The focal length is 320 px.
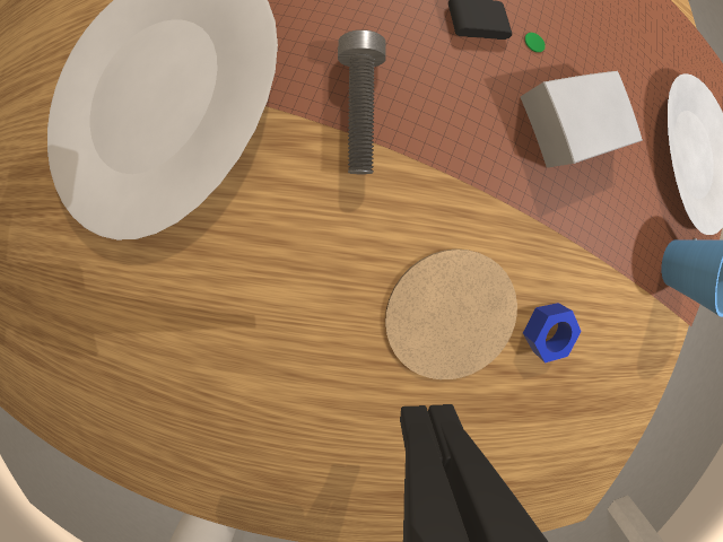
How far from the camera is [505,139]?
193mm

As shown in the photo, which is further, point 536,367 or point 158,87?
point 536,367

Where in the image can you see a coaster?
[451,314]

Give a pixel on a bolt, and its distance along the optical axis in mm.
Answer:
(360, 93), 168 mm

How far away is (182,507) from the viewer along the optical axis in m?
0.272

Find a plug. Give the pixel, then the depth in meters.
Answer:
[480,18], 0.161 meters

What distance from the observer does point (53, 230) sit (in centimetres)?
20.4

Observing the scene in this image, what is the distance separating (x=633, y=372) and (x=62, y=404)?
26.05 inches

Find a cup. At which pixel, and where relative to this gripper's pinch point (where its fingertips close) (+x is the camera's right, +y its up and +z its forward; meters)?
[696,271], offset (0.258, 0.056, 0.044)

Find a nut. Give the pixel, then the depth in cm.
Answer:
(560, 337), 21.4 cm

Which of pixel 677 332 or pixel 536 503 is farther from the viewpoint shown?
pixel 536 503

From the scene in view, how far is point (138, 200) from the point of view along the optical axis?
18.9cm

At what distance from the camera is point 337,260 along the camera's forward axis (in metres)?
0.210

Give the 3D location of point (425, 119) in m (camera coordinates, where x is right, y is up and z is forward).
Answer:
(0.042, 0.100, 0.191)

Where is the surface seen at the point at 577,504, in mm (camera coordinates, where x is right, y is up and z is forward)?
(294, -317, 277)

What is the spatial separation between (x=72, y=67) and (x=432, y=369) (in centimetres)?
40.9

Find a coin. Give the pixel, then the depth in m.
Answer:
(534,42), 0.173 m

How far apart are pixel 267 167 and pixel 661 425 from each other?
276.2cm

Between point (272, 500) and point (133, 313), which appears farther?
point (272, 500)

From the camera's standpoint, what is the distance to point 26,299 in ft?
0.719

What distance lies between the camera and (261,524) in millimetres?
272

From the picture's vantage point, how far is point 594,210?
0.202m

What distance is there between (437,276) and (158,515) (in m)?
2.689
